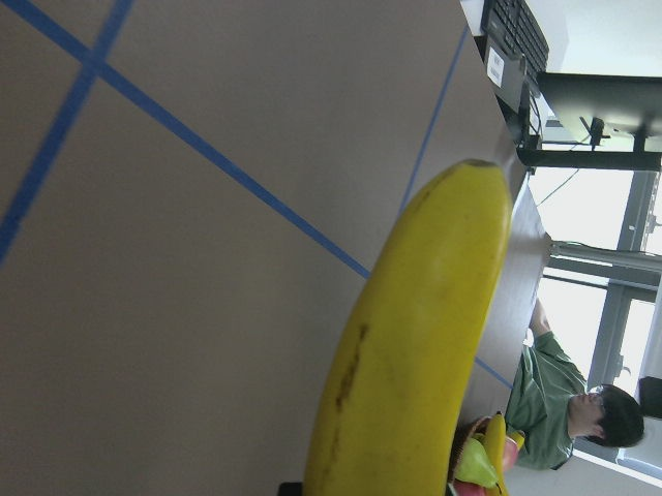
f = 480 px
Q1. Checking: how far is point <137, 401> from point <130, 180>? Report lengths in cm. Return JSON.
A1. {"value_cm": 16.1}

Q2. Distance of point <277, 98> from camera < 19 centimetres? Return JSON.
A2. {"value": false}

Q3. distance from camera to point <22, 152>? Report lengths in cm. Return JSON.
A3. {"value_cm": 26.7}

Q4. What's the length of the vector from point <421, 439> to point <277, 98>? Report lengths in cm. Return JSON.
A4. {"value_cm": 34.5}

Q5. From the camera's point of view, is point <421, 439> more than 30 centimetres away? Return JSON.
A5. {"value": false}

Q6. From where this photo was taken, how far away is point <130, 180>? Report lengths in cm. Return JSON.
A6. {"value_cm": 32.1}

